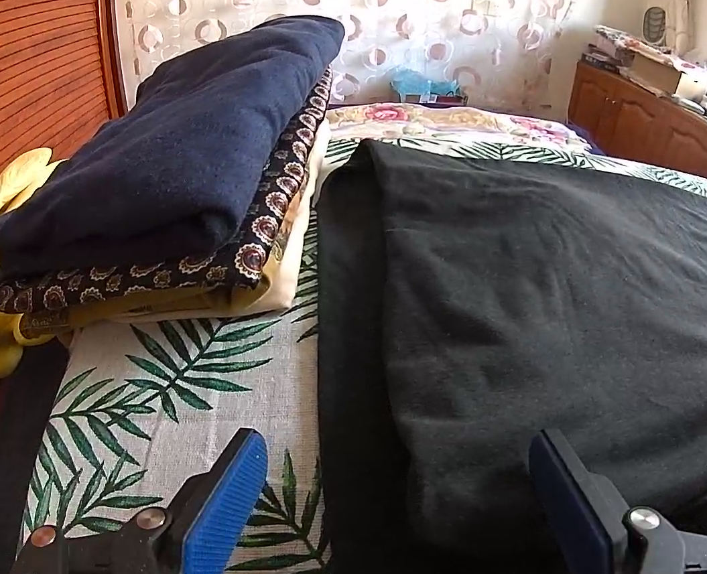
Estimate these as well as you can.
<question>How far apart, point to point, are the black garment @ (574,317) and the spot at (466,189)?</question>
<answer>About 4.1 in</answer>
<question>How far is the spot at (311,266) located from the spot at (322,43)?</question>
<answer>About 7.2 in</answer>
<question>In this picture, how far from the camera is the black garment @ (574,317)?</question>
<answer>About 6.6 in</answer>
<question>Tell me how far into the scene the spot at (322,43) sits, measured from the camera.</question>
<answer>About 10.9 in</answer>
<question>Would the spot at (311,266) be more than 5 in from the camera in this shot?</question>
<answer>Yep</answer>
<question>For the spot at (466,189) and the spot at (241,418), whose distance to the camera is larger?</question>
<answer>The spot at (466,189)</answer>
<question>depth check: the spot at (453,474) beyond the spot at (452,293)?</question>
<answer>Nope</answer>
